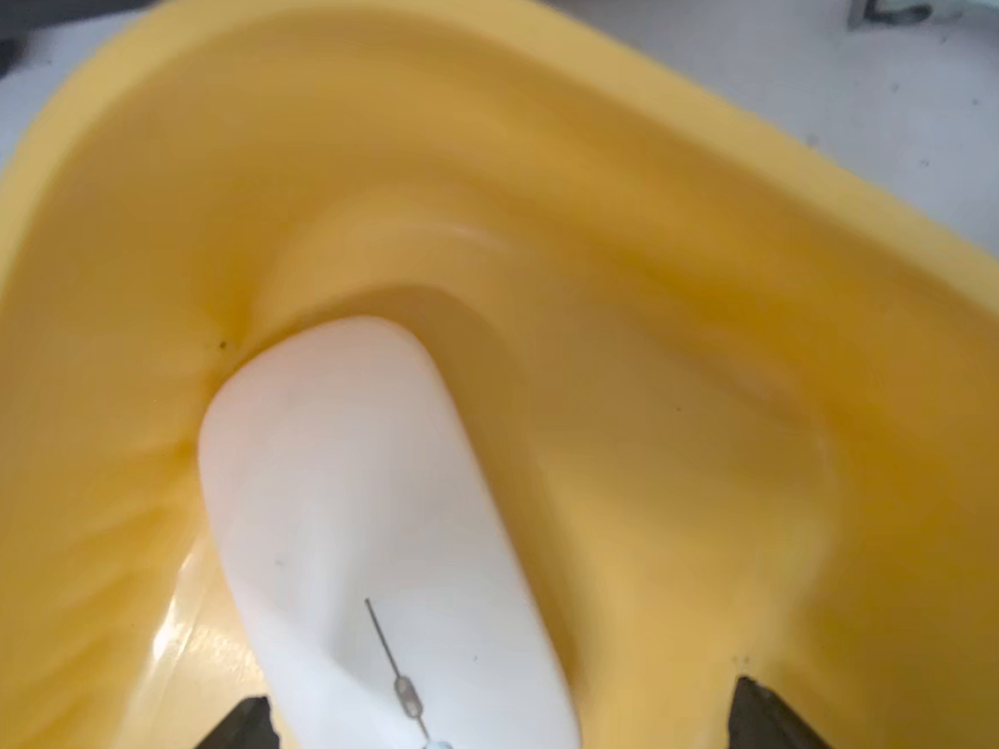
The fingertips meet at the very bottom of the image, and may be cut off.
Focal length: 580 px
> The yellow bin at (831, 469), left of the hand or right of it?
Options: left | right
right
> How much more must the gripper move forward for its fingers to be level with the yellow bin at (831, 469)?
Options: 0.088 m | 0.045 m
0.045 m
